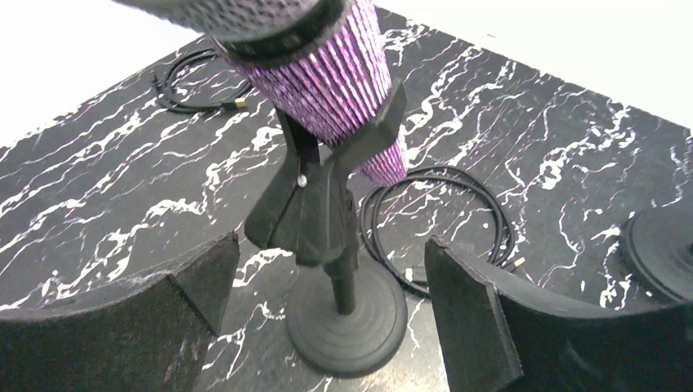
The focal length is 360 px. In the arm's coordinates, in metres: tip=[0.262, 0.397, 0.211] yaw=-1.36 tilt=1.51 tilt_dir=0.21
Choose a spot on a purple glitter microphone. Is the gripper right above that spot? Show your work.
Purple glitter microphone: pixel (301, 44)
Going straight down, the gripper lands at: (328, 241)
Error right in the picture ≈ 0.003 m
Error up in the picture ≈ -0.008 m (measured parallel to the ground, though from here the point appears above the landing spot)
Picture right, in the arm's axes = (cos(yaw), sin(yaw)) = (cos(-1.36), sin(-1.36)) = (0.209, -0.978)
Picture up, in the arm's axes = (-sin(yaw), cos(yaw)) = (0.978, 0.209)
Move = error right * picture right + error up * picture up = 0.003 * (0.209, -0.978) + (-0.008) * (0.978, 0.209) = (-0.007, -0.005) m
New position = tip + move = (0.262, 0.397) + (-0.007, -0.005) = (0.255, 0.392) m
Length of the move = sqrt((-0.007)^2 + (-0.005)^2) = 0.009 m
Lined up (within 0.02 m)? 0.009 < 0.02, so yes
